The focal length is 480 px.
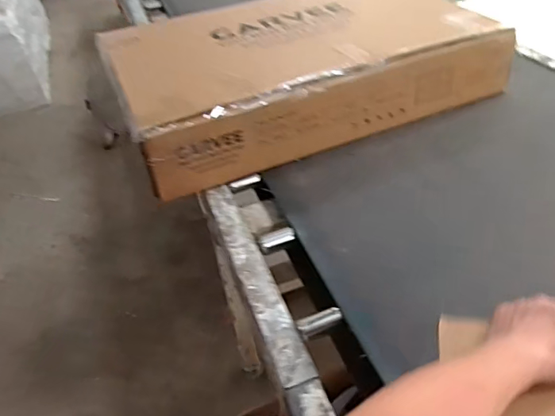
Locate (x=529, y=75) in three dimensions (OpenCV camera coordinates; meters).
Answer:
(0.656, -0.346, 1.222)

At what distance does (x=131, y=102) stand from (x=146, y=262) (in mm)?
1123

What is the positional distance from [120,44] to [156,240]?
993mm

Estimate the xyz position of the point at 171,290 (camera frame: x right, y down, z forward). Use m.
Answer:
(-0.399, 0.313, 1.849)

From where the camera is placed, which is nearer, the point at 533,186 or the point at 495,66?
the point at 533,186

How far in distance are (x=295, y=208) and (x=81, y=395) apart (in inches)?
42.11

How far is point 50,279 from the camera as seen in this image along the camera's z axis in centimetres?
192.5

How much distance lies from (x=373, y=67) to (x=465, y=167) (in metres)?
0.282

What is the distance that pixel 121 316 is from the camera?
175.9 centimetres

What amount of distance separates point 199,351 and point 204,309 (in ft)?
0.582

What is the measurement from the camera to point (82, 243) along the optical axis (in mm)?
2061

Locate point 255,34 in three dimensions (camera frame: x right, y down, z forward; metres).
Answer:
(-0.054, -0.423, 1.160)

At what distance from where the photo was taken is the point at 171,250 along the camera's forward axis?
6.585 feet

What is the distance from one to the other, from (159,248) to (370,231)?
1.338m

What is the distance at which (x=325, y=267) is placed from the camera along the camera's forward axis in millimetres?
789

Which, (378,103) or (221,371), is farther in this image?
(221,371)

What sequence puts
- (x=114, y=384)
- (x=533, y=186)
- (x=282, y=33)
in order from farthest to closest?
(x=114, y=384) → (x=282, y=33) → (x=533, y=186)

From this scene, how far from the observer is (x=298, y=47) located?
109.8 cm

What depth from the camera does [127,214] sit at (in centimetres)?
216.8

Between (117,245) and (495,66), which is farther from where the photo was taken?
(117,245)

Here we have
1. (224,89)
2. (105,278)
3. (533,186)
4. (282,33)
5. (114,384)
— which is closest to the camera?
(533,186)

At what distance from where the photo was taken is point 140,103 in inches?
38.31

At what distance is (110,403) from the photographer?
4.961 feet
